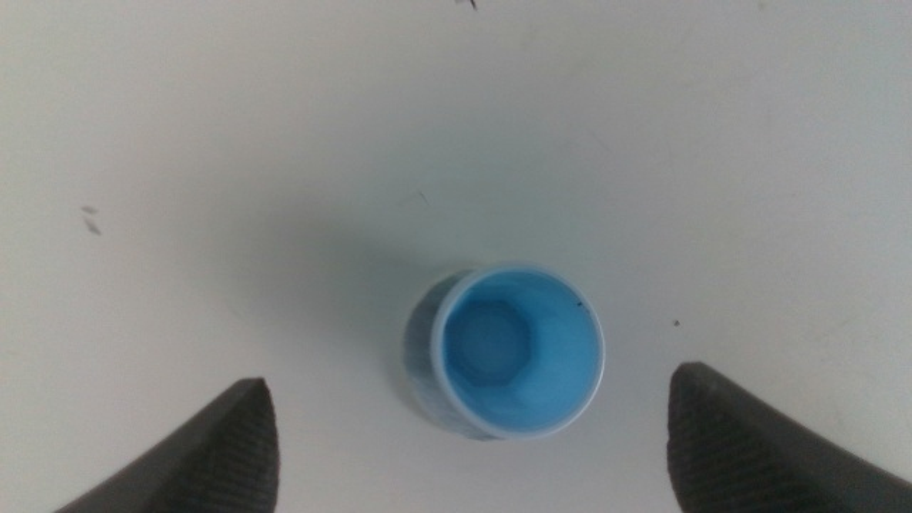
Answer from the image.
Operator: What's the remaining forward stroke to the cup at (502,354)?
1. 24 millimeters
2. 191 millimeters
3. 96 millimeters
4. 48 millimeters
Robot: 2.
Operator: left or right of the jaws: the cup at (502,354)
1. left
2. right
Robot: 2.
